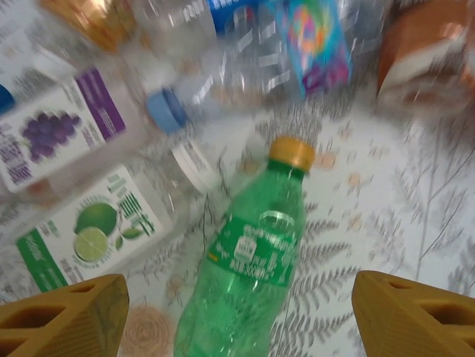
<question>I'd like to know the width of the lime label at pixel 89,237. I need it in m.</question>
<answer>I'd estimate 0.053 metres.</answer>
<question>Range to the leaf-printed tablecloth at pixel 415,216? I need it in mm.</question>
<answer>I'd estimate 217 millimetres.</answer>
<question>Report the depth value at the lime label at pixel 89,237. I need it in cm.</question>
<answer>Estimated at 19.2 centimetres.</answer>
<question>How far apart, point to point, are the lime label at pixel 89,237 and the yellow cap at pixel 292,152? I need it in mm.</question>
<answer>Roughly 144 millimetres.</answer>
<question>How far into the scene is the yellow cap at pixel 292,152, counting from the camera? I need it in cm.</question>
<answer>About 18.4 centimetres.</answer>
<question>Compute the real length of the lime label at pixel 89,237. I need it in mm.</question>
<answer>96 millimetres or so.</answer>
